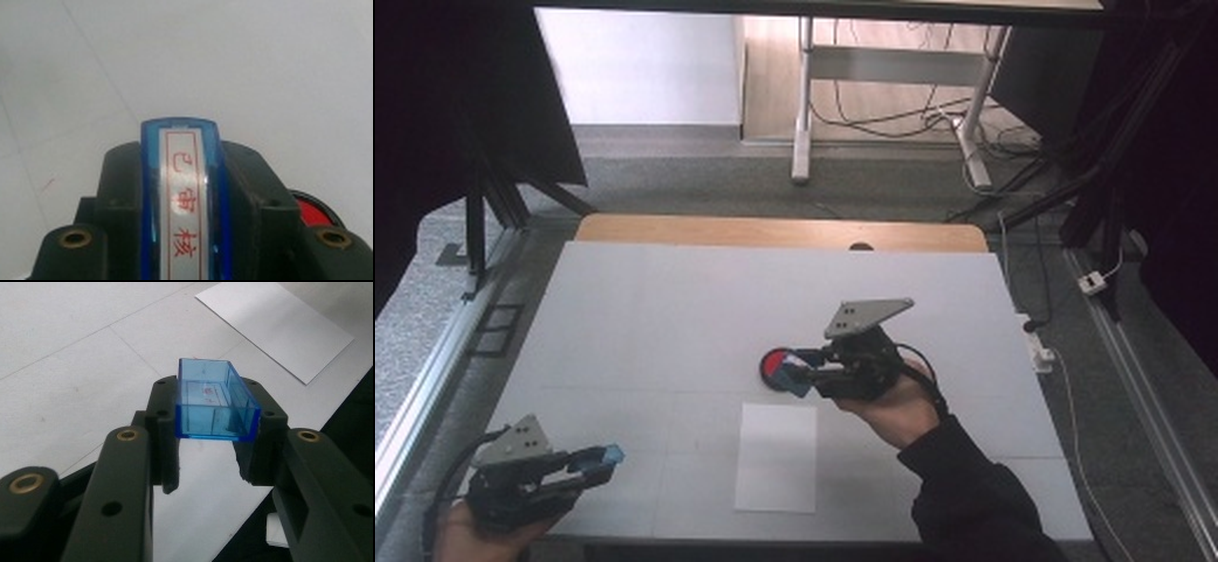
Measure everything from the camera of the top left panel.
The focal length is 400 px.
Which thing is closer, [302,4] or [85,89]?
[85,89]

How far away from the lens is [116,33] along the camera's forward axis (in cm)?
38.3

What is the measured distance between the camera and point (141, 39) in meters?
0.378

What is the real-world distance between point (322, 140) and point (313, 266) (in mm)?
253

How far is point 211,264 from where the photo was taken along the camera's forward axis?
0.082 m

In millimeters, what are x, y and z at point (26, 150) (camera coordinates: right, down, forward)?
(-124, 8, 296)

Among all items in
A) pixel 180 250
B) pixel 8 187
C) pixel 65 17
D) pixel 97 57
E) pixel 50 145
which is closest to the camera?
pixel 180 250

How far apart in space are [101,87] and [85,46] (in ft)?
0.192

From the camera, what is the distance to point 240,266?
0.266 feet

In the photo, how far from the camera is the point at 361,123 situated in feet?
1.038

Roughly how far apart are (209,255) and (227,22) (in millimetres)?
339

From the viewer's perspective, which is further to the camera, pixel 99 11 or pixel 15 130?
pixel 99 11

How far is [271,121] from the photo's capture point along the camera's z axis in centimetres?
31.6

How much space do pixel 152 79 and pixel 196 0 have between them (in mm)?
120

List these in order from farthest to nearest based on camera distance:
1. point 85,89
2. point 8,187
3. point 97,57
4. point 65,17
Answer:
point 65,17, point 97,57, point 85,89, point 8,187

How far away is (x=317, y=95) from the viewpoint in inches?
13.15

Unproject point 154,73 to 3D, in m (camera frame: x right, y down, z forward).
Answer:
(-0.029, -0.057, 0.349)

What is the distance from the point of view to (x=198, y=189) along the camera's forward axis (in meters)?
0.086

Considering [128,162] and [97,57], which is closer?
[128,162]

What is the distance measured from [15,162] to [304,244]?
0.264 metres

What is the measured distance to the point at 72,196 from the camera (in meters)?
0.272

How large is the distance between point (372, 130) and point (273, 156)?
0.079m

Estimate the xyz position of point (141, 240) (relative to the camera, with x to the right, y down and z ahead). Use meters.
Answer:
(-0.009, 0.019, 0.076)
